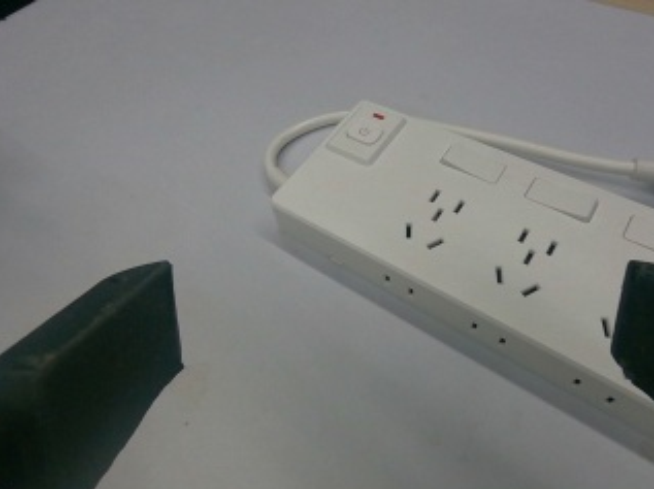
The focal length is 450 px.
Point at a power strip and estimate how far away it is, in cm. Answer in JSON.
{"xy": [485, 236], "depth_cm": 19.8}
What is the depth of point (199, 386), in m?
0.201
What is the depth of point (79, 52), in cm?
35.9
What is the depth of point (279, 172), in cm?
25.1
